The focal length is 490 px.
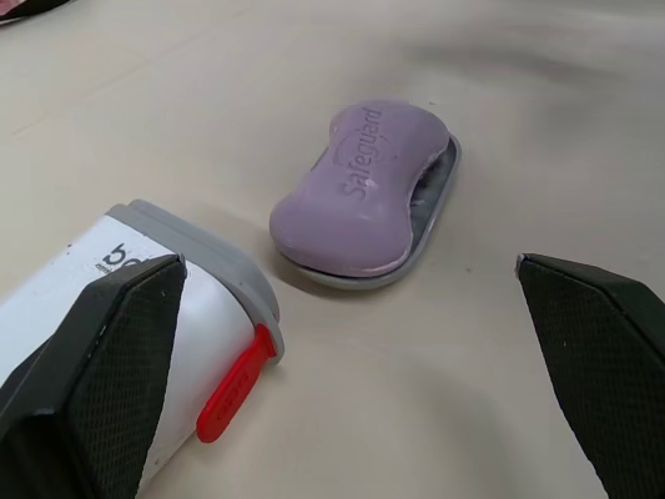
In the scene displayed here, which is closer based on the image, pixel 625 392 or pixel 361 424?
pixel 625 392

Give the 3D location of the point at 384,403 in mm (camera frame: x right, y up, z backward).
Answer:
(14, -43, -137)

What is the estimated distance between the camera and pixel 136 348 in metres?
0.075

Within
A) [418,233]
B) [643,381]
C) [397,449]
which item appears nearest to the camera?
[643,381]

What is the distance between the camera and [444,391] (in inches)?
5.38

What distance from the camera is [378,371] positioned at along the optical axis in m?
0.145

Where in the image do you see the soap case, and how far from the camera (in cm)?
(431, 197), 18.4 cm

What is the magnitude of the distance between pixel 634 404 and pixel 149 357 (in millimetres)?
73

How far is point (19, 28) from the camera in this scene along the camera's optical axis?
0.441 m

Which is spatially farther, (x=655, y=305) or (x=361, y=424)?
(x=361, y=424)

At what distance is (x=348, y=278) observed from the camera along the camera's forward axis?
0.162 meters

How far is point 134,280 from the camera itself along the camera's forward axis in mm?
79

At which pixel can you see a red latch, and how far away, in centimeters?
(227, 383), 12.4 centimeters

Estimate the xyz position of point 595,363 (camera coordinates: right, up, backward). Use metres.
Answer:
(0.041, -0.018, -0.079)

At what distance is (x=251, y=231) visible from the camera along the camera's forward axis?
19.5cm

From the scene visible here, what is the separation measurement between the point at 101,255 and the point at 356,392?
0.083 metres

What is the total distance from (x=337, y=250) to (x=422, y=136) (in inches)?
2.30

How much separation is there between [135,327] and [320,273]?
0.093 m

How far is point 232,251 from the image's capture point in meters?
0.142
